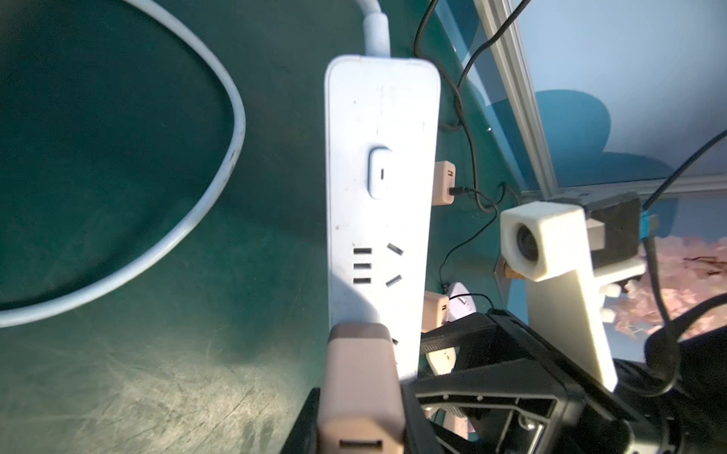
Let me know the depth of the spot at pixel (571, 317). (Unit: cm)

Around 12.6 centimetres

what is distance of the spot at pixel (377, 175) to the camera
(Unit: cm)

Around 8.4 centimetres

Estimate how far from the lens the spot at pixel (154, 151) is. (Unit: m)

Around 0.152 metres

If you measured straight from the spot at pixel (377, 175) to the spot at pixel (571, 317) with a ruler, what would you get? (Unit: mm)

Around 121 millimetres

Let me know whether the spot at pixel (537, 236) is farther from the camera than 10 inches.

No

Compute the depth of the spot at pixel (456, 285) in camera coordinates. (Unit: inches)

Around 16.9 inches

